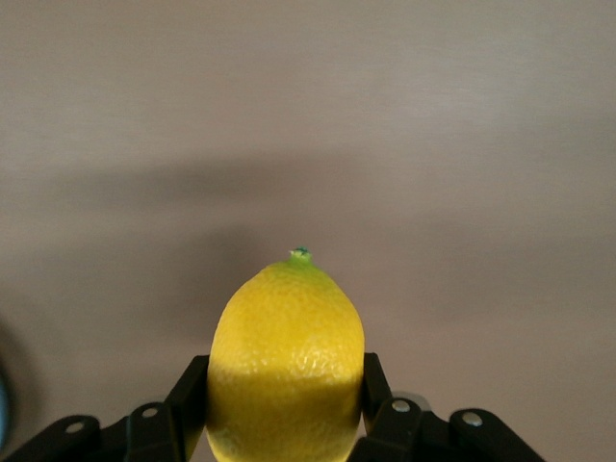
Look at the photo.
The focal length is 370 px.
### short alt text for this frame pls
Lemon held between black gripper fingers

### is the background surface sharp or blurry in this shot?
Blurry, out of focus

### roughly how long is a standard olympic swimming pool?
50 meters

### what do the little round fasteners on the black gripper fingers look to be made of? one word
Metal

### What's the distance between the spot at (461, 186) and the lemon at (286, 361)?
19.8 centimeters.

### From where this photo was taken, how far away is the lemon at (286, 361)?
11.8 centimeters.

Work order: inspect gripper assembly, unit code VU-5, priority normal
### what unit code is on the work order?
VU-5

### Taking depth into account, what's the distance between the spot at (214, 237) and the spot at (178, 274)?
4.3 centimeters.

